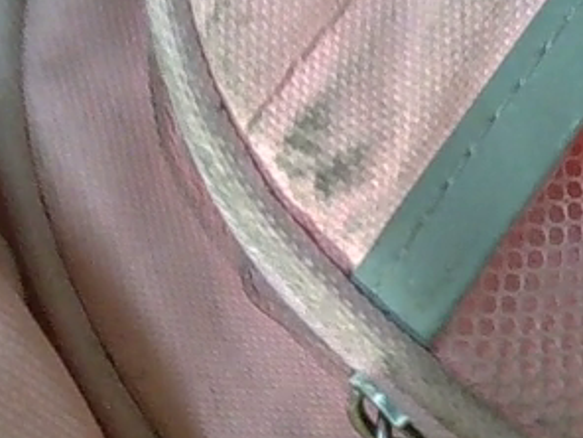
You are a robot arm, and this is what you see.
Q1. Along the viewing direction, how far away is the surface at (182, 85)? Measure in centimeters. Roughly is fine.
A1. Approximately 8 centimeters

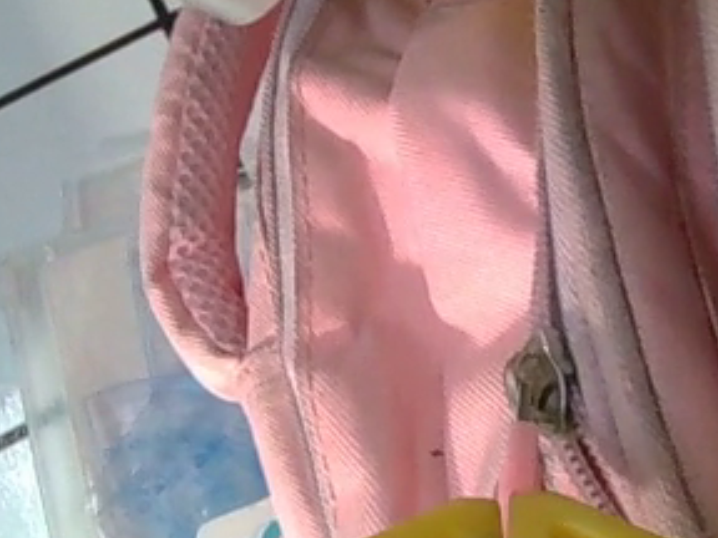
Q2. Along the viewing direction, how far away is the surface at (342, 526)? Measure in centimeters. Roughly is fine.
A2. Approximately 16 centimeters

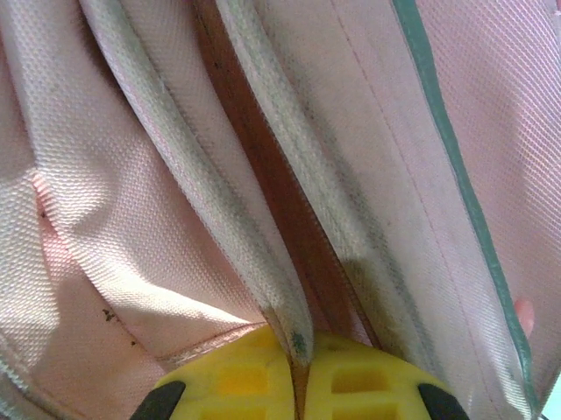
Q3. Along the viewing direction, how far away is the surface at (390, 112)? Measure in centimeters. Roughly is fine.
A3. Approximately 8 centimeters

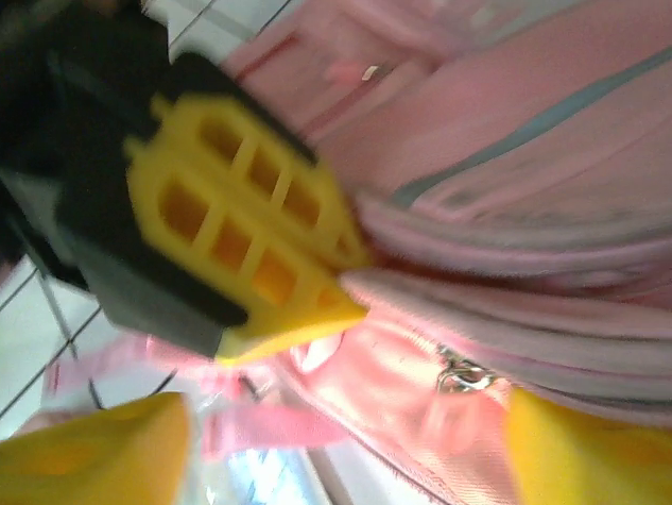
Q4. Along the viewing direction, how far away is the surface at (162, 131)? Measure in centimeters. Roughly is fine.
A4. Approximately 8 centimeters

